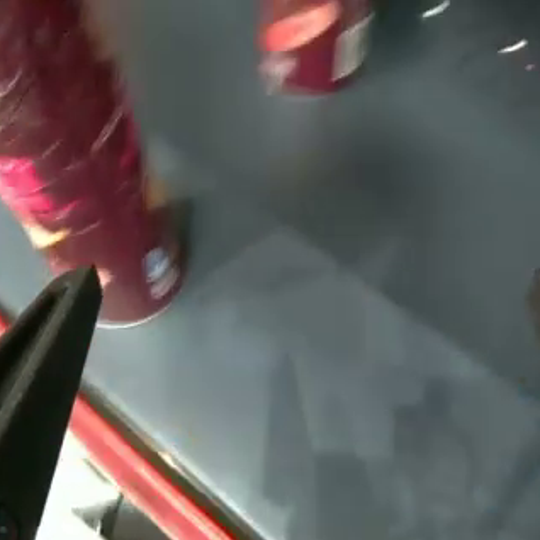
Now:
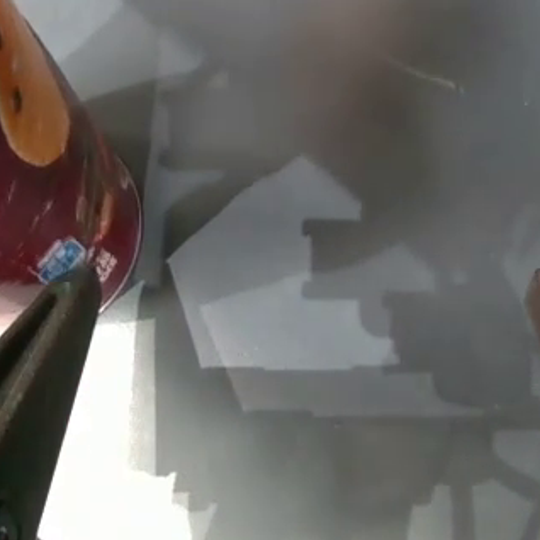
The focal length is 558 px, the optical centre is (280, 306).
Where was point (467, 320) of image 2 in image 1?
[357, 304]
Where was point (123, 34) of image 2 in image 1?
[156, 167]
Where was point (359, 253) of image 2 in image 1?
[291, 271]
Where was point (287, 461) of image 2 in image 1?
[251, 385]
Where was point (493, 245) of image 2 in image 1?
[371, 263]
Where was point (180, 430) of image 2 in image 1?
[188, 371]
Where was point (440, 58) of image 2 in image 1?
[335, 167]
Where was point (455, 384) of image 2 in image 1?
[351, 340]
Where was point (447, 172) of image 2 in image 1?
[342, 225]
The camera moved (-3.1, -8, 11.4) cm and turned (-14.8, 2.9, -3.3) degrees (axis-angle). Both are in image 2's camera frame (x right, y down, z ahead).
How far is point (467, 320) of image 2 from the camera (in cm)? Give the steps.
Same point in image 1: (357, 304)
Lens distortion: small
Corrected for the turn = (357, 304) rotated by (14.8, -2.9, 3.3) degrees = (335, 161)
Disparity in y = 161 - 320 = -159 px
Pixels from centre = 161 - 306 = -145 px
Depth = (focal length * move down - pixels from centre * move ahead) / disparity = (558 * (-8) - (-145) * 11.4) / (-159) = (-4464 - (-1653)) / (-159) = -2811 / (-159) = 17.7 cm
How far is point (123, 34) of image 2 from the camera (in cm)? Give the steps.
Same point in image 1: (156, 167)
Lens distortion: small
Corrected for the turn = (156, 167) rotated by (14.8, -2.9, 3.3) degrees = (124, -13)
Disparity in y = -13 - 34 = -47 px
Pixels from centre = -13 - 306 = -319 px
Depth = (focal length * move down - pixels from centre * move ahead) / disparity = (558 * (-8) - (-319) * 11.4) / (-47) = (-4464 - (-3636.6)) / (-47) = -827.4 / (-47) = 17.6 cm
